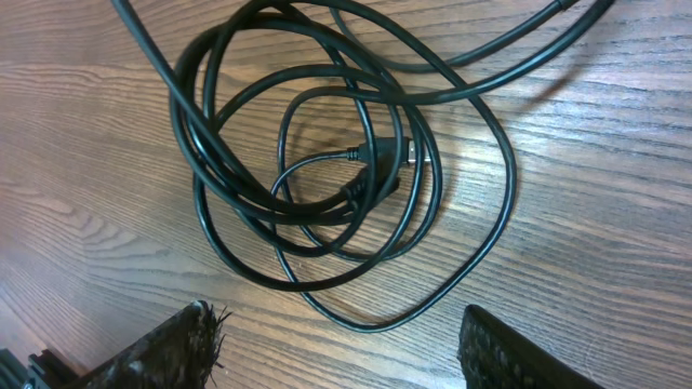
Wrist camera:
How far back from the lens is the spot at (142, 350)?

0.066 m.

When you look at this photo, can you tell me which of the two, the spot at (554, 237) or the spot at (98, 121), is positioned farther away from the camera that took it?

The spot at (98, 121).

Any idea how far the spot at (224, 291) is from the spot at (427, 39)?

0.236 m.

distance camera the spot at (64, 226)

0.421 m.

